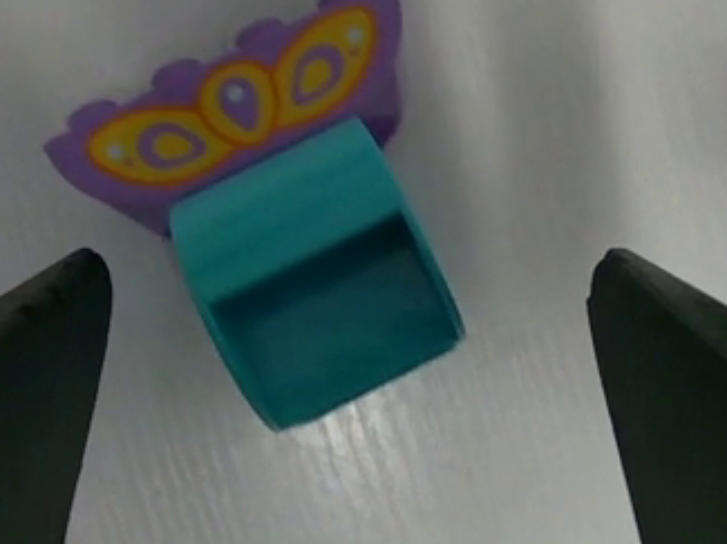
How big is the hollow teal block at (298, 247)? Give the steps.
Physical size ~ 3.8 cm
Edge pixels: (258, 167), (370, 391)
Apparent size = sqrt((370 - 258)**2 + (391 - 167)**2) = 250 px
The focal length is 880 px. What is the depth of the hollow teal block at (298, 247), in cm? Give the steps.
Distance from the camera = focal length * physical size / apparent size = 880 * 3.8 / 250 = 13.4 cm
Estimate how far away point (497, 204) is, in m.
0.181
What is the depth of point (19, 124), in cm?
16.8
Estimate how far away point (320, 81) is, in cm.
14.4
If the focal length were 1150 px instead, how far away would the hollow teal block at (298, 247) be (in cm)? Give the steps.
Distance from the camera = focal length * physical size / apparent size = 1150 * 3.8 / 250 = 17.5 cm
